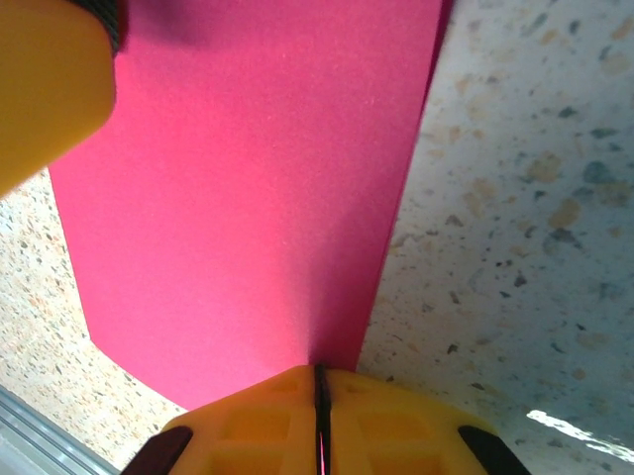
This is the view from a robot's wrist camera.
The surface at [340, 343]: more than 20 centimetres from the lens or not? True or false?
false
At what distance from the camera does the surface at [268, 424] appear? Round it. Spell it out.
seven centimetres
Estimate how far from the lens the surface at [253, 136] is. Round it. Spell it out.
seven centimetres
